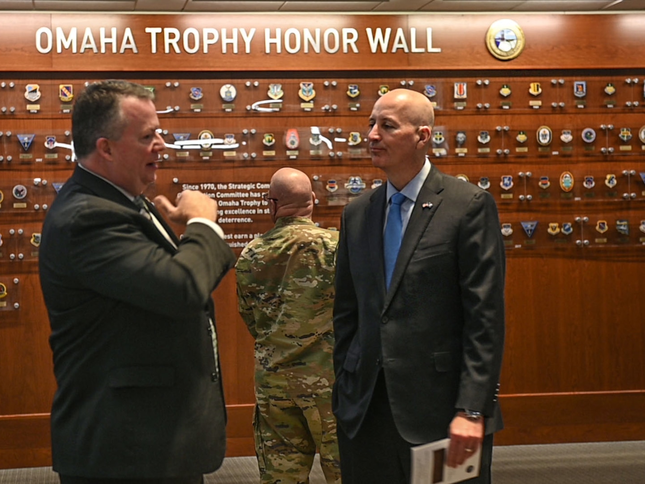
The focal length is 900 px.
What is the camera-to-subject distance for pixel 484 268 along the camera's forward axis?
9.00 feet

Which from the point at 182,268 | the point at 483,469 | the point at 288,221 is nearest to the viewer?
the point at 182,268

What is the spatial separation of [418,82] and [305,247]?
290 centimetres

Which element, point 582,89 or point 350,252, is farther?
point 582,89

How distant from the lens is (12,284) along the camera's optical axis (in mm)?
6102

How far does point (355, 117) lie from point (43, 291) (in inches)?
173

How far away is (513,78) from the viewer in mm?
6639

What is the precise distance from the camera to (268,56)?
6.35 m

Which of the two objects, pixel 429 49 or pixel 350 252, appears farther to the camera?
pixel 429 49

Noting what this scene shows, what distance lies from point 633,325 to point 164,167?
361 centimetres

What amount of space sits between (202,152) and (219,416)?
4.16 m

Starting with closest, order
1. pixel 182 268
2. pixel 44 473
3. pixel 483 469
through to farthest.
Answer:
pixel 182 268
pixel 483 469
pixel 44 473

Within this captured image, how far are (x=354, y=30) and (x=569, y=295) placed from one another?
248cm

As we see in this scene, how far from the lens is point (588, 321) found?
671cm

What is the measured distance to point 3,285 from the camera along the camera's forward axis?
609 centimetres

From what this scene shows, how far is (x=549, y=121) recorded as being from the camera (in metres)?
6.67

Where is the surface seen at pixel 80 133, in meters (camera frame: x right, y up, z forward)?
(-0.62, 0.28, 2.28)

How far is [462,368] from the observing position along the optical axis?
108 inches

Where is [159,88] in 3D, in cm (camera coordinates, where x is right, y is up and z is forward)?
(-113, 106, 624)

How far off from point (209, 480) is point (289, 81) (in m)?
2.78

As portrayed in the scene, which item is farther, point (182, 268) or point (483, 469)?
point (483, 469)

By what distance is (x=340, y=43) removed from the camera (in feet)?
21.1

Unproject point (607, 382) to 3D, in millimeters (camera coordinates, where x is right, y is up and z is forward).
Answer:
(2101, -1032, 6706)
